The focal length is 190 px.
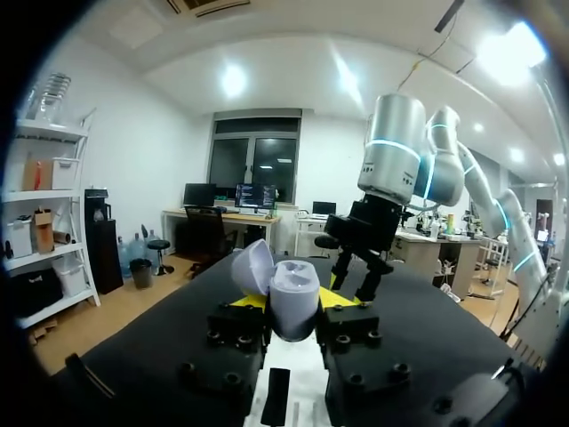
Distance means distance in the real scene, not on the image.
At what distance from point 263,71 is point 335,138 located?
155.7cm

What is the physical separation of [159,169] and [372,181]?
2.80 m

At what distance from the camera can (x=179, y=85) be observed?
175.3 centimetres

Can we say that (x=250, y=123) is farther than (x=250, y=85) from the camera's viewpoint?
Yes

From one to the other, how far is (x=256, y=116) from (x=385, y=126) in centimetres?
324.3

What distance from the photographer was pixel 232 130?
3.10 metres

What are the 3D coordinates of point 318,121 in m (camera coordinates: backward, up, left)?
(-2.801, 1.596, -0.427)

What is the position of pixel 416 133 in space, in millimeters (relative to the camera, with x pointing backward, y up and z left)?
(-222, 130, -191)

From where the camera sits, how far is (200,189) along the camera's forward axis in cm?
263.5

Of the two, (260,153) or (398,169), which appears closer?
(398,169)

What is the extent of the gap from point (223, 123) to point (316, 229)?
8.691ft

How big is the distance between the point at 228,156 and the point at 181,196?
1.11m

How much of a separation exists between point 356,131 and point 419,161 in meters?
2.96

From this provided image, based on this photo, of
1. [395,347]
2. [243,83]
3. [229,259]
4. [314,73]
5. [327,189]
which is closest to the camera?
[395,347]

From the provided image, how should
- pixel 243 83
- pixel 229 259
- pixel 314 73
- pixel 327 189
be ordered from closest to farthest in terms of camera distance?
pixel 229 259 → pixel 314 73 → pixel 243 83 → pixel 327 189

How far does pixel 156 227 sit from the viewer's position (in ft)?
7.00

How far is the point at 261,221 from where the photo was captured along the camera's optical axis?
2151 mm

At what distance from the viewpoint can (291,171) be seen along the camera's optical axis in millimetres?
3020

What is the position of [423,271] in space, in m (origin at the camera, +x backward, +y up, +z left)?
(-1.295, -0.473, -1.141)

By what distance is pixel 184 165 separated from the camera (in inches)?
104.42

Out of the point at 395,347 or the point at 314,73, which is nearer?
the point at 395,347

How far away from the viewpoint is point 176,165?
245.7cm

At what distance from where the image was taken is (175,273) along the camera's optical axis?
6.247 ft
